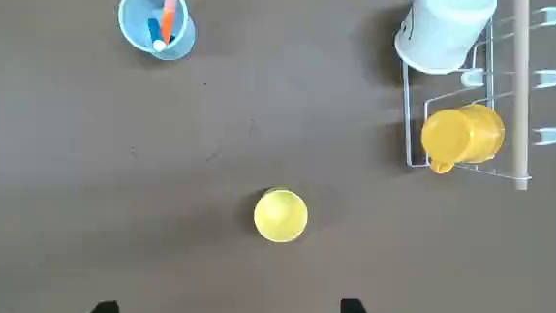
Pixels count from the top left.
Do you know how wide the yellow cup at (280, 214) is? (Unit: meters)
0.08 m
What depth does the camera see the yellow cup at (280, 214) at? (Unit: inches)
21 in
